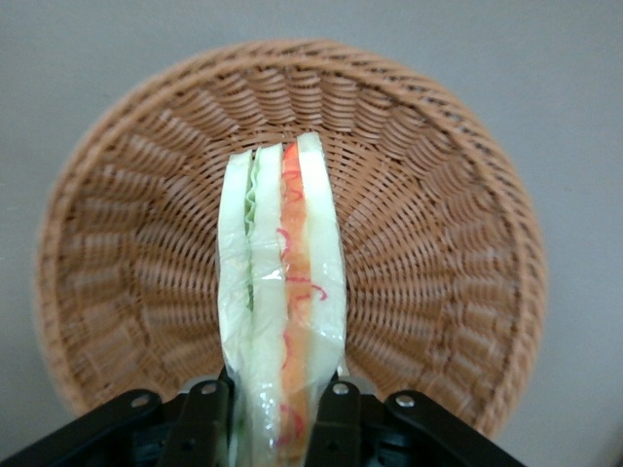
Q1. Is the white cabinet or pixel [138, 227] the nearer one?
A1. not in the image

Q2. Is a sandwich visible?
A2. yes

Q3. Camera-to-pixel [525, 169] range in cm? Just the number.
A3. 26.0

